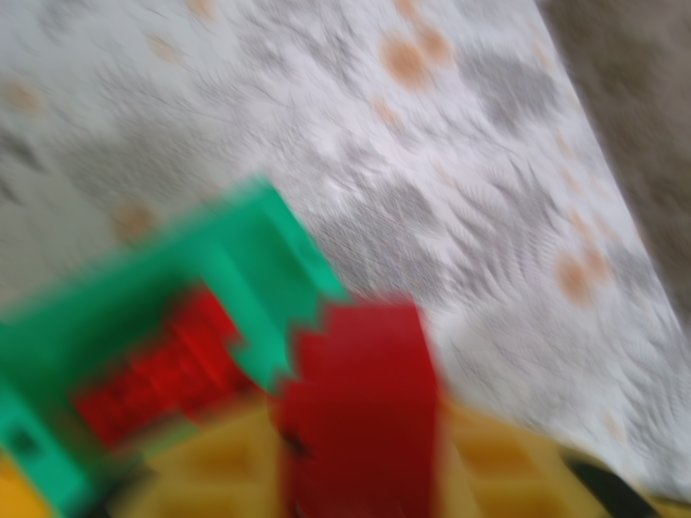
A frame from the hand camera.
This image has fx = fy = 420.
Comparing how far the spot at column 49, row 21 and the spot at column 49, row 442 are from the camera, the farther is the spot at column 49, row 21.
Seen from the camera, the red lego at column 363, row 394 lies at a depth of 0.061 m.
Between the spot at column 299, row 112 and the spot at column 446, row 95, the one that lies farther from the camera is the spot at column 446, row 95.
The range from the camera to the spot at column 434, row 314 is 0.297 m.
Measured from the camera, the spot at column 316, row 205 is 0.271 m away.
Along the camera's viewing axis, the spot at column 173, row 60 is 0.246 m out.
